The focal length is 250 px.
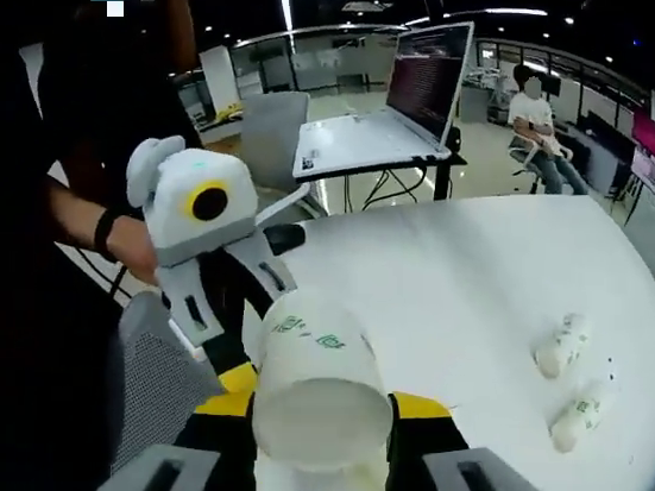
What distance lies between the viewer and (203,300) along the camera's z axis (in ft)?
0.471

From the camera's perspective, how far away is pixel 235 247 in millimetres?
173

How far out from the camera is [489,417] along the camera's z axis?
0.205m

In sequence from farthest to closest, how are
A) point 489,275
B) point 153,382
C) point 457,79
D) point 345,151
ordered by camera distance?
point 345,151 > point 489,275 > point 457,79 > point 153,382

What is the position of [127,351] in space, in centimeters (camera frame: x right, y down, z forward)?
(-21.7, 10.8, 18.9)

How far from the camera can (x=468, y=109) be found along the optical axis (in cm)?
364.4

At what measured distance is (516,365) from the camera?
0.245m

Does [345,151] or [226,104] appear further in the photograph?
[226,104]

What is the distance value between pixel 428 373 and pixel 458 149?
1.583ft

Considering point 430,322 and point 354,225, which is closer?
point 430,322

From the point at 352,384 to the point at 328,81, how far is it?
6.294m

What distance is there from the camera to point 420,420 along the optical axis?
0.073 metres

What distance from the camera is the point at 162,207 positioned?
0.388ft

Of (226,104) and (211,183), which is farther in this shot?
(226,104)

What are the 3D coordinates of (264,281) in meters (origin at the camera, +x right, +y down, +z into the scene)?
(-0.043, 0.024, 0.166)

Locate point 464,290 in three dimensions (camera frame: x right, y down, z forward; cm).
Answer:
(21.9, 6.7, 35.4)

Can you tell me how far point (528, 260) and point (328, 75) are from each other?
6.055 metres

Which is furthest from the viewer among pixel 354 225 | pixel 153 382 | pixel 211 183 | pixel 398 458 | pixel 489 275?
pixel 354 225

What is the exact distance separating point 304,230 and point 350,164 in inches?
6.98

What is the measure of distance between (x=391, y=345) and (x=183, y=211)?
29.0 cm

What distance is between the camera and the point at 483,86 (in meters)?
3.450

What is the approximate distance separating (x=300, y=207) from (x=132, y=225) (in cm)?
75.3

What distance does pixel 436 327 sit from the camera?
1.033 ft
